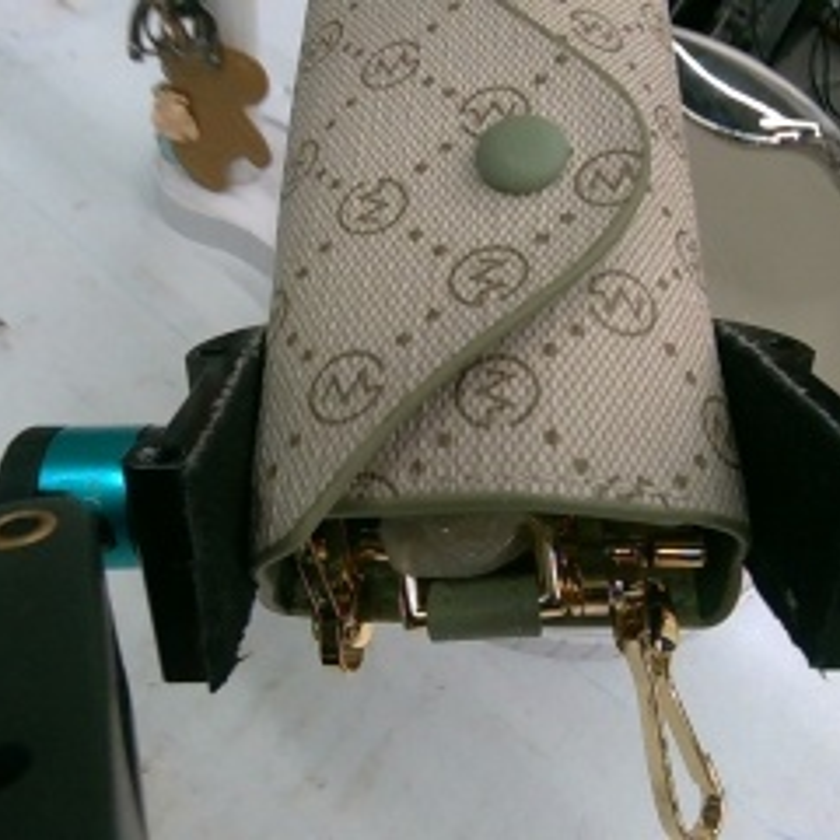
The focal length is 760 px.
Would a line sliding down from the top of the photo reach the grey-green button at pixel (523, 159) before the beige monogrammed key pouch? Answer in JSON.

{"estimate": "yes"}

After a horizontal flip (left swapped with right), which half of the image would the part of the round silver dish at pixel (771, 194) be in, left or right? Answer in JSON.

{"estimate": "left"}

